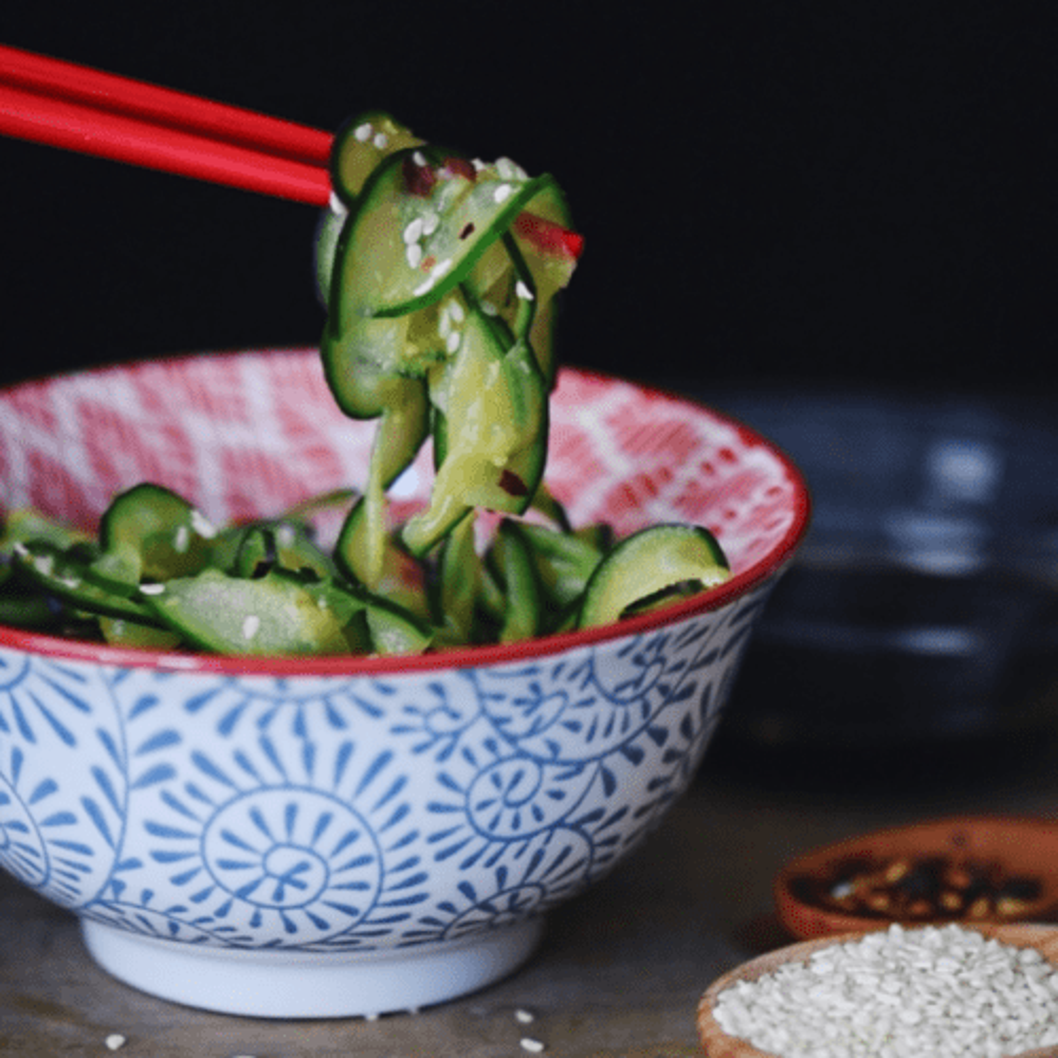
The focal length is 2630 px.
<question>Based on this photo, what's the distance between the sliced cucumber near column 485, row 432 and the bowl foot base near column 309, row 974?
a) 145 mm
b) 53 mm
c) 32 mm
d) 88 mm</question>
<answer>d)</answer>
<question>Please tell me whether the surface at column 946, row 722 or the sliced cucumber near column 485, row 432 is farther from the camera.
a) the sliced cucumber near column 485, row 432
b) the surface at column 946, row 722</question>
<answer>b)</answer>
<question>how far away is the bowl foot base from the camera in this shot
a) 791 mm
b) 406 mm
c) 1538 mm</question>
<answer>b)</answer>
